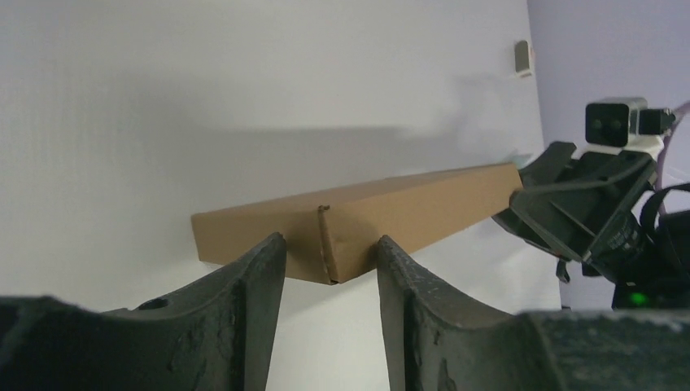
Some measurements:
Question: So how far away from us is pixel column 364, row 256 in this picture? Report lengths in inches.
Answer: 5.7 inches.

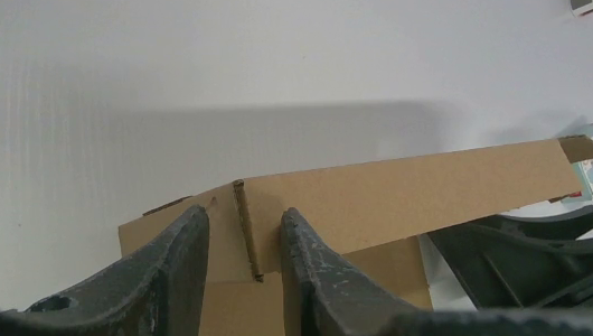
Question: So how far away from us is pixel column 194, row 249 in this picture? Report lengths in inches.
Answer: 4.7 inches.

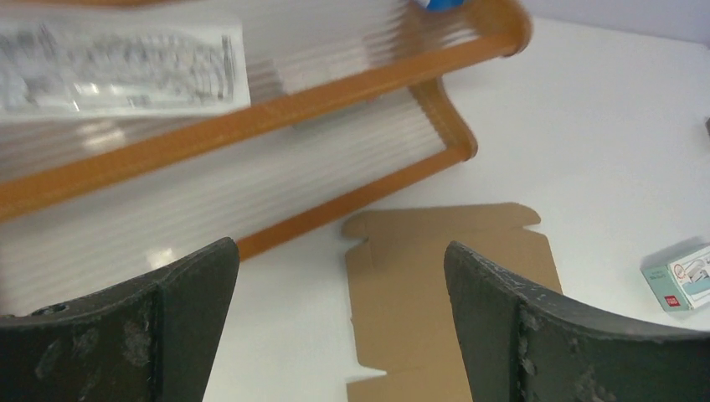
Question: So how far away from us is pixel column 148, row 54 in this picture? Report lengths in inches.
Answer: 8.8 inches.

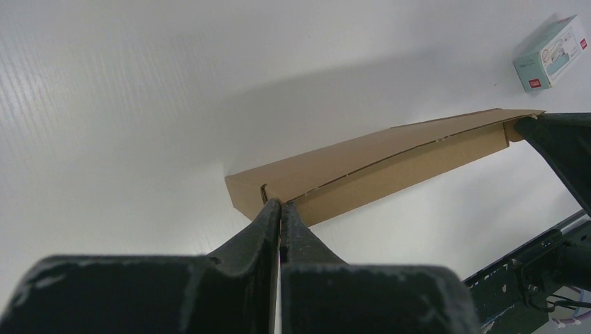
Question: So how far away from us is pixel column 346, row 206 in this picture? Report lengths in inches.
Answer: 6.6 inches.

